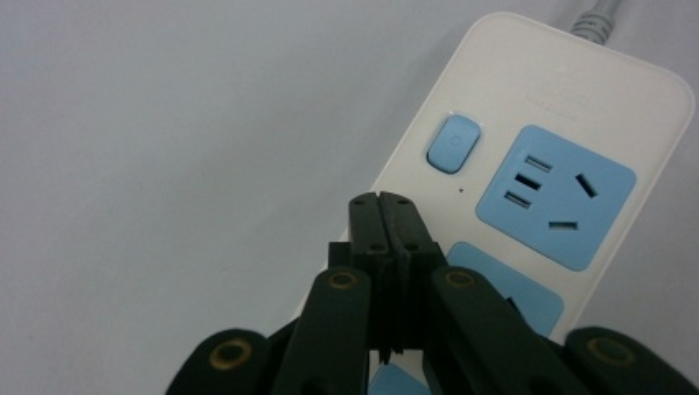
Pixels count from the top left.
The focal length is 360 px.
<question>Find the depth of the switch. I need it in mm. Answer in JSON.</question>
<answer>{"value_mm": 113}</answer>
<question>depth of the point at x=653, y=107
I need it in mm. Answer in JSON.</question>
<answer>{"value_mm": 106}</answer>
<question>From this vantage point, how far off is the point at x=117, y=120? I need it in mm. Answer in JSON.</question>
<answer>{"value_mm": 183}</answer>
